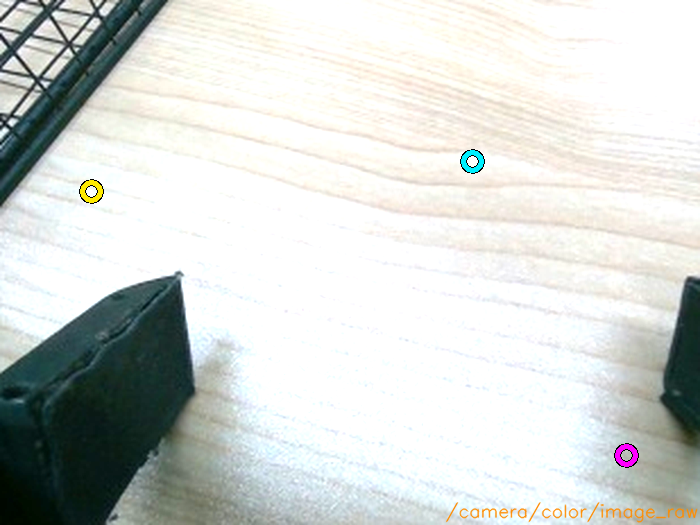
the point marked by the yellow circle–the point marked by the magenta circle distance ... 0.128 metres
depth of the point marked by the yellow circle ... 0.121 metres
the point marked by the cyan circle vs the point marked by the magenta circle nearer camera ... the point marked by the magenta circle
